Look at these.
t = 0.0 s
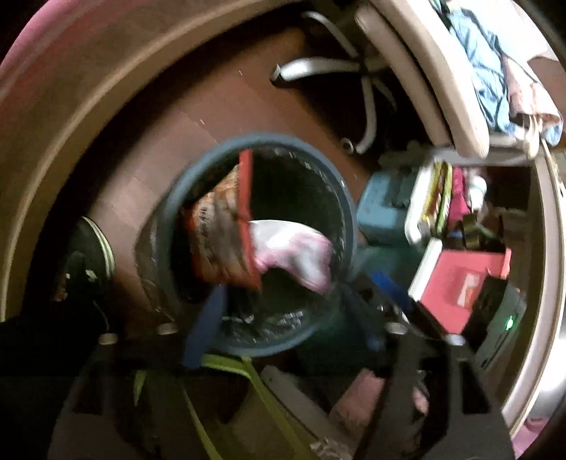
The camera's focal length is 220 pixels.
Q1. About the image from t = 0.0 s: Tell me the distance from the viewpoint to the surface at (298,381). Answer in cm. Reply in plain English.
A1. Its depth is about 57.6 cm.

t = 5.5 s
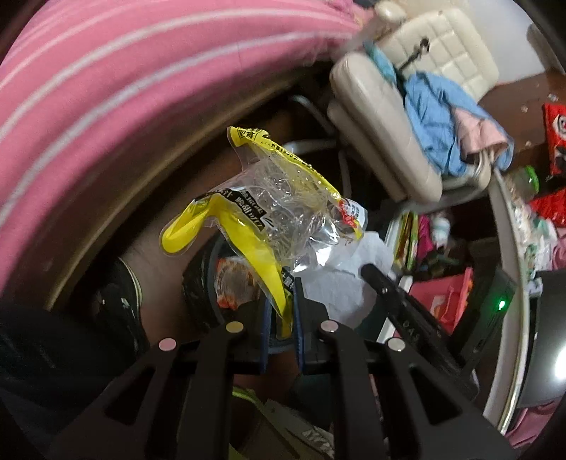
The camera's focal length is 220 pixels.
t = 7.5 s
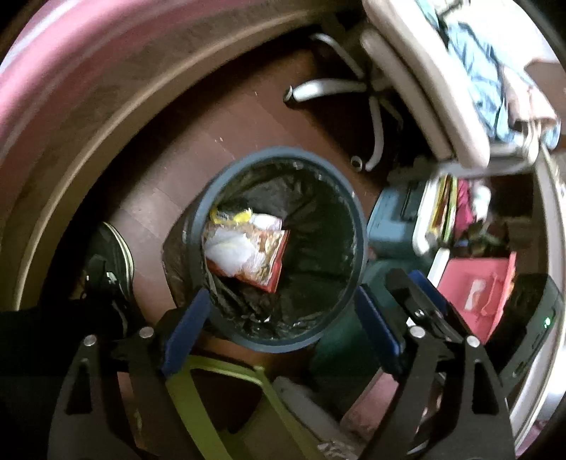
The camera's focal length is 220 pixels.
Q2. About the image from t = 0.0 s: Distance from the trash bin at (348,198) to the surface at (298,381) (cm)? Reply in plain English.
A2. 59.6 cm

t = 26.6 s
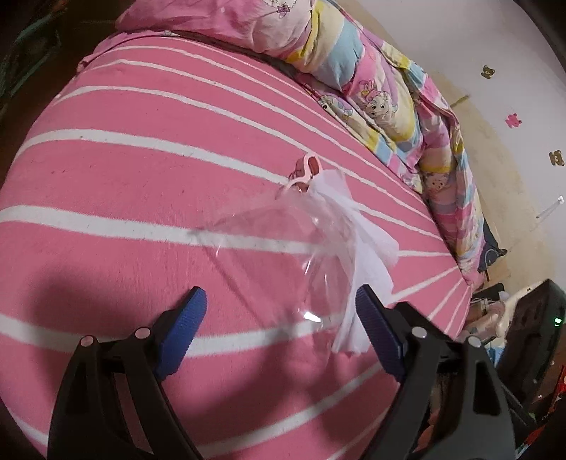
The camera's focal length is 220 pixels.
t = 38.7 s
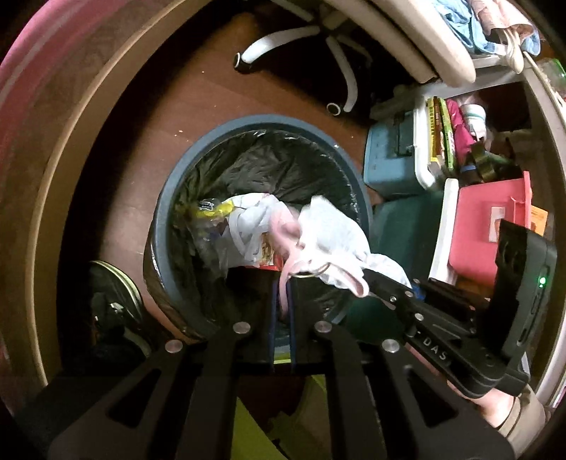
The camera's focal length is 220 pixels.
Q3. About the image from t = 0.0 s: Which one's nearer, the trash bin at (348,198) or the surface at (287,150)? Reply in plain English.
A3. the surface at (287,150)

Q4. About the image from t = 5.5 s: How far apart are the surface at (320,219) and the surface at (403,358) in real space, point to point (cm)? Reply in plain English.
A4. Somewhere around 9.5 cm.

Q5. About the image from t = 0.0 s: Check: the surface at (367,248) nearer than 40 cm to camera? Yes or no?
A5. No.

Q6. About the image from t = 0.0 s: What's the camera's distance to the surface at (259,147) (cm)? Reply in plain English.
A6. I'd say 23.0 cm.

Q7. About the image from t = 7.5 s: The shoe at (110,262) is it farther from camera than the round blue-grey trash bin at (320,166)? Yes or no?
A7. Yes.

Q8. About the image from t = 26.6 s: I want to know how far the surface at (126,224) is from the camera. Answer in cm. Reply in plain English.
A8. Maybe 10.3 cm.

